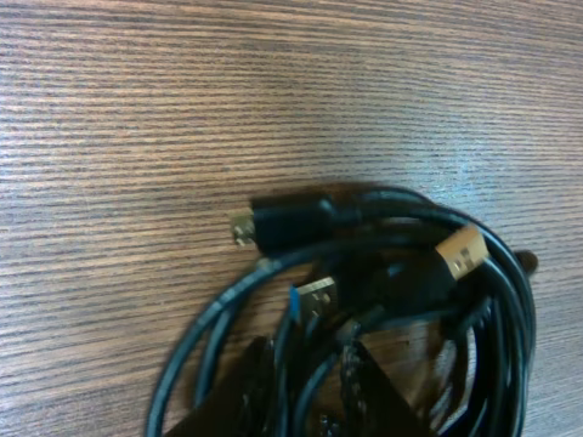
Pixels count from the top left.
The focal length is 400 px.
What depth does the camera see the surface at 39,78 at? Around 10.5 centimetres
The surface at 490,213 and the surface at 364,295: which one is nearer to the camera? The surface at 364,295
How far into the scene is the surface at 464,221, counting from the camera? Around 14.4 centimetres
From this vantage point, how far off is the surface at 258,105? Around 12.3 centimetres
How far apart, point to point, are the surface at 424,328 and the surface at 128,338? Around 11.1 centimetres
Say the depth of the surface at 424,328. Around 15.9 centimetres
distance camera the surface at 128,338 Around 12.3 centimetres
